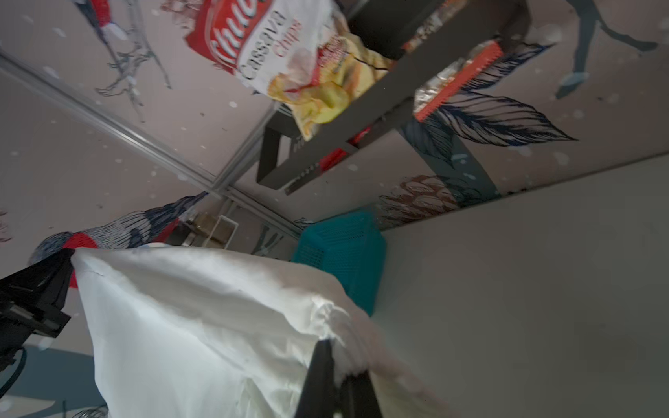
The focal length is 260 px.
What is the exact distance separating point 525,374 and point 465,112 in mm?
380

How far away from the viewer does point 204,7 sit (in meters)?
0.31

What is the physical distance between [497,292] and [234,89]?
604 millimetres

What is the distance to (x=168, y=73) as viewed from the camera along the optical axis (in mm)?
540

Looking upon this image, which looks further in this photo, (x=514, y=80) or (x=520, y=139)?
(x=520, y=139)

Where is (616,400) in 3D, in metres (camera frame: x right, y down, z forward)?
(0.314, 0.199, 0.295)

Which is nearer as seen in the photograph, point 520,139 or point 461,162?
point 520,139

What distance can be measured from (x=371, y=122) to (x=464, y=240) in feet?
1.21

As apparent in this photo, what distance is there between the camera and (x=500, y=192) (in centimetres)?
54.7

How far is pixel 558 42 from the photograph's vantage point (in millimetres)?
341

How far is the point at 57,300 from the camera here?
359 millimetres

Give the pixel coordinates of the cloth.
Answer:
(186,328)

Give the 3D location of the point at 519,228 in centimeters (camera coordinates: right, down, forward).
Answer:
(32.7, 3.2, 46.5)

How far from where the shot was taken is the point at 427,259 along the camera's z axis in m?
0.59

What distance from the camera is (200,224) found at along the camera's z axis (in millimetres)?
697

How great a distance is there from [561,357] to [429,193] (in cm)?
35.7

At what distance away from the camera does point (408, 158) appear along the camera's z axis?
22.48 inches

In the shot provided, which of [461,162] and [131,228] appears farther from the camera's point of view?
[131,228]
